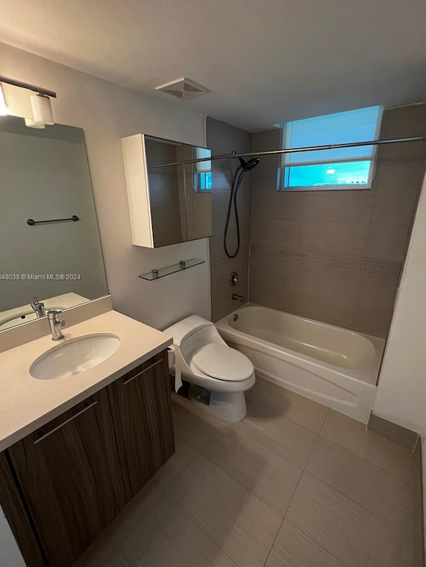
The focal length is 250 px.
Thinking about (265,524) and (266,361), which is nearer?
(265,524)

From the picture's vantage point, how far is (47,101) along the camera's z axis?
1130mm

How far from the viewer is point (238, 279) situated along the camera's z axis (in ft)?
9.43

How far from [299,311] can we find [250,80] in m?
2.17

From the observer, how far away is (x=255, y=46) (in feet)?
3.40

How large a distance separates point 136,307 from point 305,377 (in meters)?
1.48

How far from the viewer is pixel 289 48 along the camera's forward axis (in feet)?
3.44

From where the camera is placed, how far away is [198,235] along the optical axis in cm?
198

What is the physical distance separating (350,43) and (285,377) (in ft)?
7.19

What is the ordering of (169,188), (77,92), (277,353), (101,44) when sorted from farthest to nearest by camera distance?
1. (277,353)
2. (169,188)
3. (77,92)
4. (101,44)

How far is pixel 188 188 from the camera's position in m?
1.89

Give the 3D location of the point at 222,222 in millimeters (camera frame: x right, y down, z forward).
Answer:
(101, -608, 2422)

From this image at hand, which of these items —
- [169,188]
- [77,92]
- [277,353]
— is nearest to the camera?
[77,92]

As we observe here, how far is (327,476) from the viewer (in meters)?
1.51

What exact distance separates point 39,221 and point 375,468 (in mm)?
2432

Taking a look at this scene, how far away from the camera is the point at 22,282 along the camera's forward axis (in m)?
1.30

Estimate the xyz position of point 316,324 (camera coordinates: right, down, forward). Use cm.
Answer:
(112, 44, 263)

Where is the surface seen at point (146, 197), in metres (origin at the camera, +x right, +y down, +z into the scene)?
(-0.42, -0.55, 1.55)

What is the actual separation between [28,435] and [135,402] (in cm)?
43

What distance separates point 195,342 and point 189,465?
83cm

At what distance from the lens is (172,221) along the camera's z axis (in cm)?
178

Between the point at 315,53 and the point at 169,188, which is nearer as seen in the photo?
the point at 315,53

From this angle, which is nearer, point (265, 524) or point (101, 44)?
point (101, 44)
